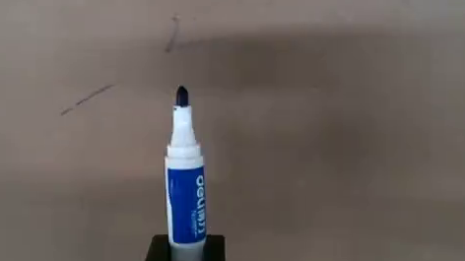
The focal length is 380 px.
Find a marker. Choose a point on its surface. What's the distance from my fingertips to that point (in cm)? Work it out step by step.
Where the fingertips would meet: pixel (191, 251), depth ≈ 15.6 cm
Marker: pixel (183, 161), depth ≈ 13.2 cm
Ahead = object depth − fingertip depth = 13.2 − 15.6 = -2.4 cm
Right of the fingertips ≈ -0.1 cm
Down from the fingertips ≈ -4.0 cm
Distance = √(ahead² + right² + down²) = √((-2.4)² + (-0.1)² + (-4.0)²) = 4.7 cm
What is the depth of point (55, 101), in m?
0.251
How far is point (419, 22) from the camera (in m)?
0.170
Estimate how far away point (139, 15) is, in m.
0.216
